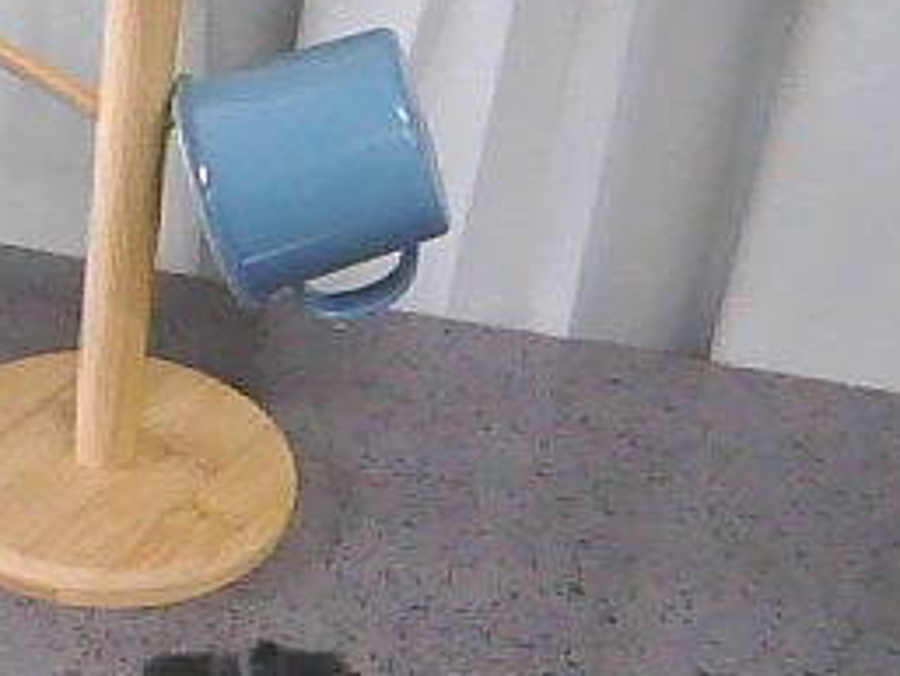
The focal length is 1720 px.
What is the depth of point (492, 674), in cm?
53.0
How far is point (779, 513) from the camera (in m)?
0.618
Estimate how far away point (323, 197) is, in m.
0.494
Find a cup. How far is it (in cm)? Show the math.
Location: (306, 148)
Edge pixels: (204, 214), (431, 155)
Apparent size = sqrt((431 - 204)^2 + (214 - 155)^2) = 235 px
True size ≈ 6.7 cm
Distance from the camera = focal length * true size / apparent size = 1720 * 6.7 / 235 = 49.0 cm
